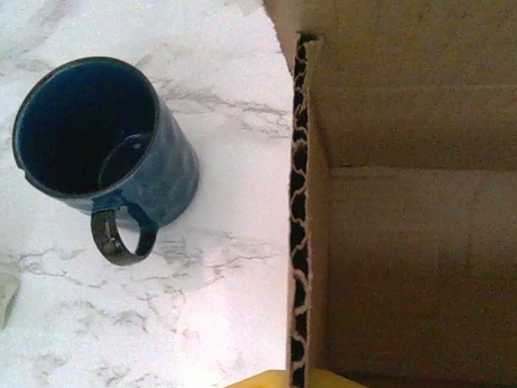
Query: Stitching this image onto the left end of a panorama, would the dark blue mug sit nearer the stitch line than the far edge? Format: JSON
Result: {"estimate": "no"}
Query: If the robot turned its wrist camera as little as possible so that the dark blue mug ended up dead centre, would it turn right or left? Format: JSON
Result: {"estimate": "left"}
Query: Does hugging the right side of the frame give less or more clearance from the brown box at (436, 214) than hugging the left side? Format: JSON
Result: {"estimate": "less"}
